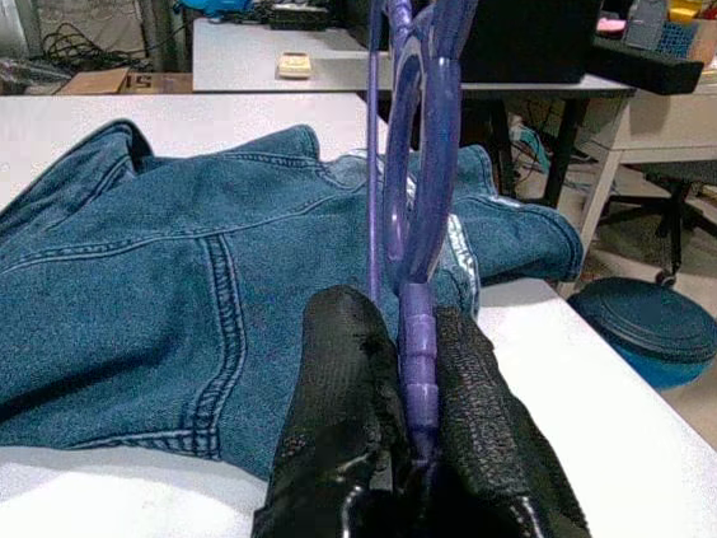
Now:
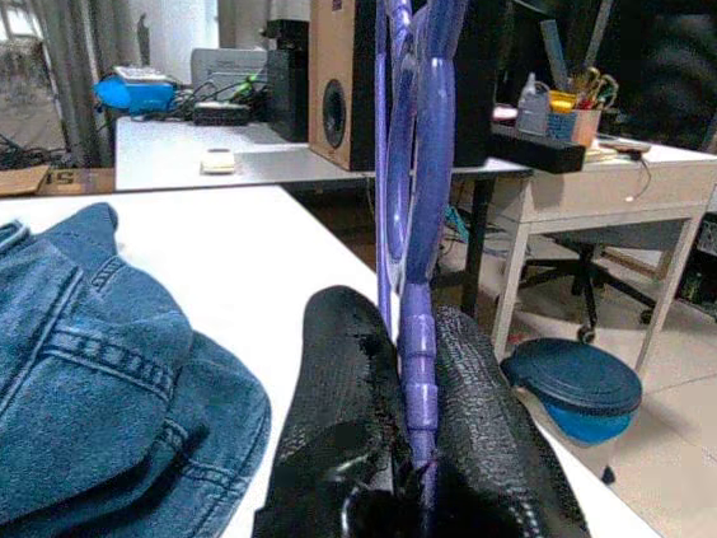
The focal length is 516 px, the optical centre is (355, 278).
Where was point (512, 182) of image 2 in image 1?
[609, 103]
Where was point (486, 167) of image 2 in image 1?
[580, 84]
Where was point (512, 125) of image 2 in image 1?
[618, 38]
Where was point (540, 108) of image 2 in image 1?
[656, 17]
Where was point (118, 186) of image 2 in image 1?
[195, 88]
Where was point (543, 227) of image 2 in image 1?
[637, 156]
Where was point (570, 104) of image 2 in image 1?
[692, 13]
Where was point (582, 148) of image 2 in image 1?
[700, 65]
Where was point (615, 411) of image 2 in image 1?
[688, 358]
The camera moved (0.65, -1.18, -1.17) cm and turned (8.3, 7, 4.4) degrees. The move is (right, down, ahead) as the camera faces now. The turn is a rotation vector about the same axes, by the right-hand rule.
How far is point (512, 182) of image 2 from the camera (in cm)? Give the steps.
In image 1: (609, 103)
Lens distortion: small
Corrected for the turn = (609, 103) rotated by (-8.3, -7, -4.4) degrees = (517, 174)
Shift in y = 174 − 182 = -8 px, too small to triangulate
Depth by eye ≈ 94.3 cm
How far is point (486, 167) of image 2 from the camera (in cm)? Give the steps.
In image 1: (580, 84)
Lens distortion: small
Corrected for the turn = (580, 84) rotated by (-8.3, -7, -4.4) degrees = (489, 159)
Shift in y = 159 − 167 = -8 px, too small to triangulate
Depth by eye ≈ 90.1 cm
